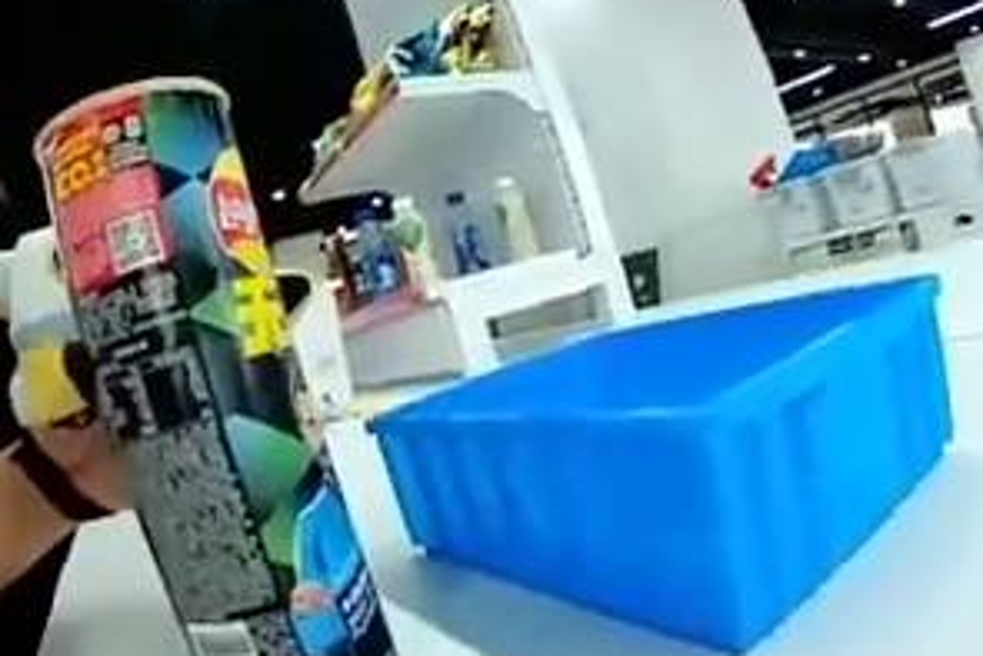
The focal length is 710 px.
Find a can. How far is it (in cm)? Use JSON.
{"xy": [168, 274], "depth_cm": 18.4}
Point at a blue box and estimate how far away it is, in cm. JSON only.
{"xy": [681, 474], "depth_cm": 16.6}
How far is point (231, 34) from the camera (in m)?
3.72
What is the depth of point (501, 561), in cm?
27.5
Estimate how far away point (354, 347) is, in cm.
160.3
